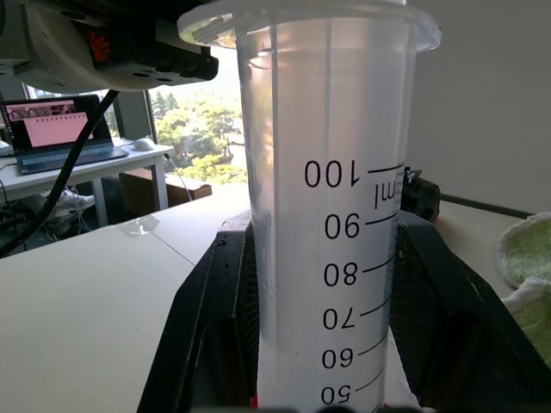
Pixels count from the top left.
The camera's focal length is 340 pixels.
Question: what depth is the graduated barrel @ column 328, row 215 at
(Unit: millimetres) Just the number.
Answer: 66

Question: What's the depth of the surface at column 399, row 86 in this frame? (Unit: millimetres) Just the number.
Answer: 65

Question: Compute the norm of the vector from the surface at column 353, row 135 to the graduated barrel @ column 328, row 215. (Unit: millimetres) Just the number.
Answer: 16

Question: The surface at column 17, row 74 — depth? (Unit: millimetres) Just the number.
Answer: 156

